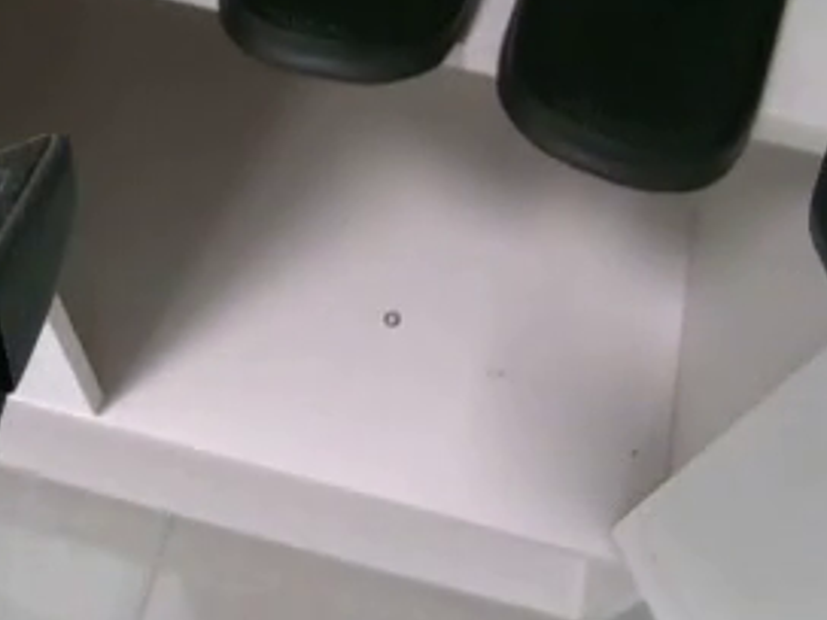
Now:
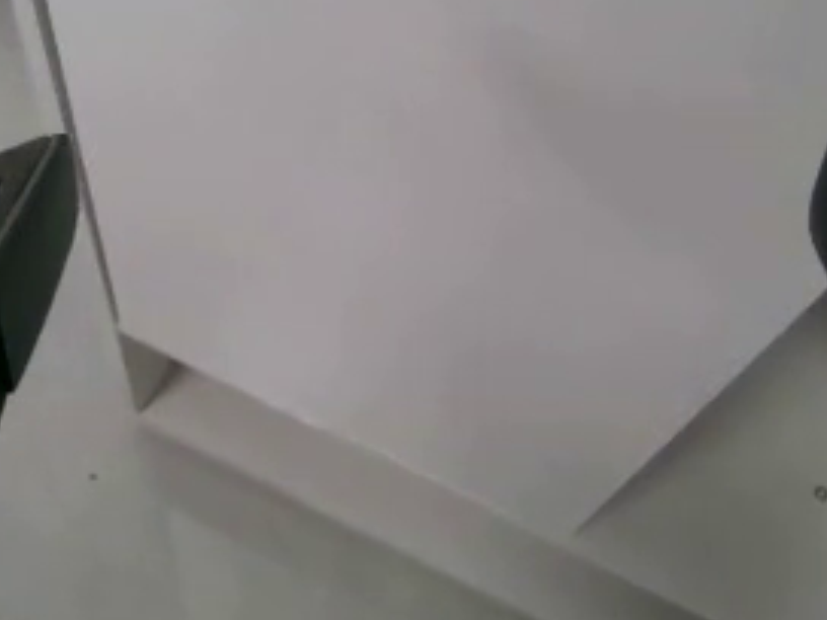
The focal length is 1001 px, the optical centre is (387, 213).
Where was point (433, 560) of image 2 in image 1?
[55, 494]
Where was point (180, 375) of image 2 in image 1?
out of view
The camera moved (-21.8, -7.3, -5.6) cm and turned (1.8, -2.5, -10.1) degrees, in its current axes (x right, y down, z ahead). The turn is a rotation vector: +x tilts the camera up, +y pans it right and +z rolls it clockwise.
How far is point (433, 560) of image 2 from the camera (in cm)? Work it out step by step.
In image 1: (55, 494)
Lens distortion: small
With the camera's turn undone = (55, 494) rotated by (-1.8, 2.5, 10.1) degrees = (54, 465)
Parallax in x = 54 - 433 = -379 px
Pixels from centre = 54 - 387 = -333 px
Depth = (focal length * move right - pixels from centre * move ahead) / parallax = (1001 * (-21.8) - (-333) * (-5.6)) / (-379) = (-21821.8 - 1864.8) / (-379) = -23686.6 / (-379) = 62.5 cm
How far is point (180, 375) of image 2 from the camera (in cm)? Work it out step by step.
In image 1: out of view, so can't triangulate
Estimated depth ~ 64.6 cm
